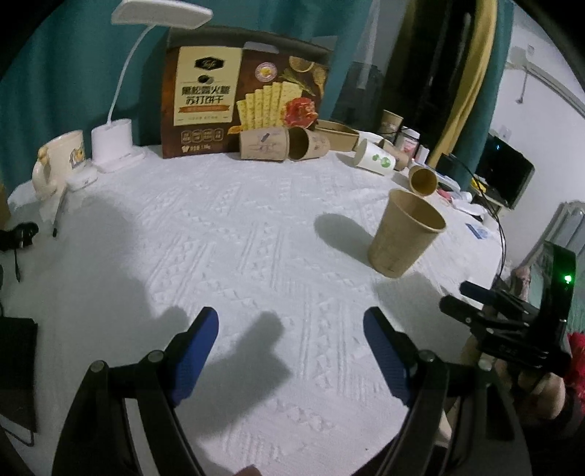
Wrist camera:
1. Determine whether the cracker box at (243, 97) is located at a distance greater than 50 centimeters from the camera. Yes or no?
no
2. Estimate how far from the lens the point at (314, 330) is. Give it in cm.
roughly 18.1 centimeters
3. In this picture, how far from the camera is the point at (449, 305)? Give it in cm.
roughly 17.6 centimeters
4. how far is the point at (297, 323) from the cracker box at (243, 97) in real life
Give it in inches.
roughly 15.4 inches
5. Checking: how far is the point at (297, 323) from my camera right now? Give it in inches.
roughly 7.2 inches
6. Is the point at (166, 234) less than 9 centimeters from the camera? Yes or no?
no
